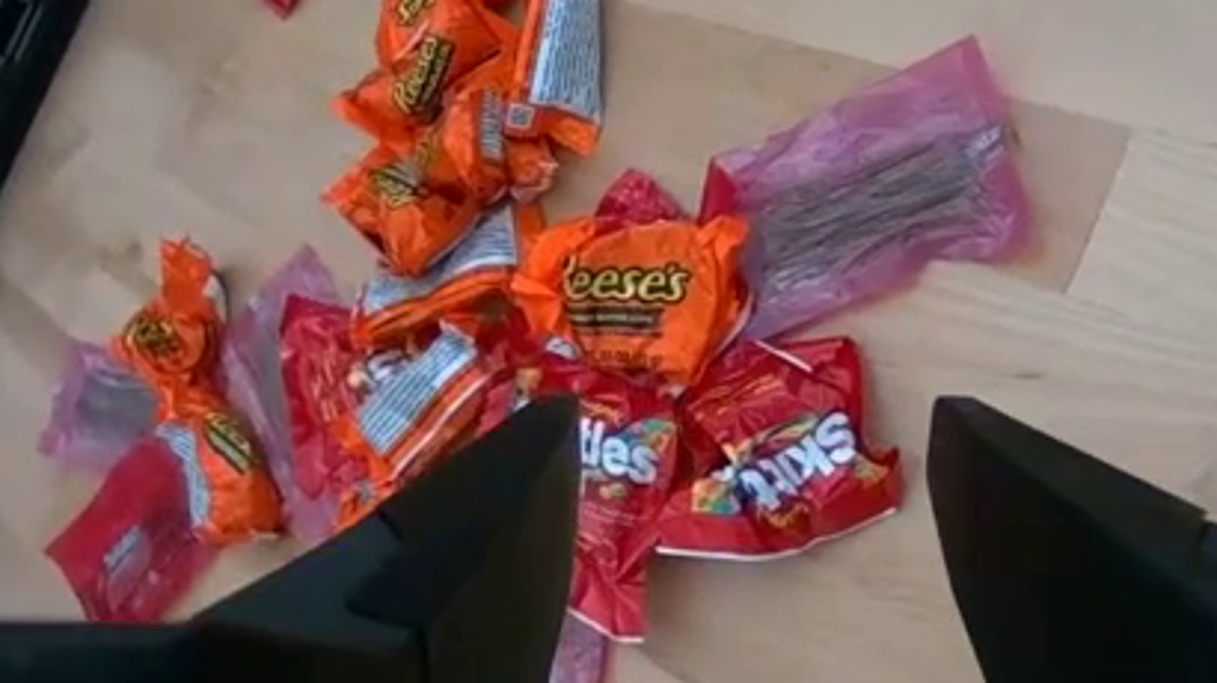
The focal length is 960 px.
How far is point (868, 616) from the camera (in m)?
0.254
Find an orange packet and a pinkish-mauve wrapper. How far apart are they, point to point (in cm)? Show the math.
Orange packet: at (627, 292), depth ≈ 28.1 cm
Pinkish-mauve wrapper: at (939, 102), depth ≈ 27.4 cm
Difference across the image ≈ 10.5 cm
Depth difference = 28.1 - 27.4 = 0.7 cm
Total distance = √(difference across the image² + depth difference²) = √(10.5² + 0.7²) = 10.5 cm
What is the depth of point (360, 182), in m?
0.371
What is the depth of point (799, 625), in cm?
26.3
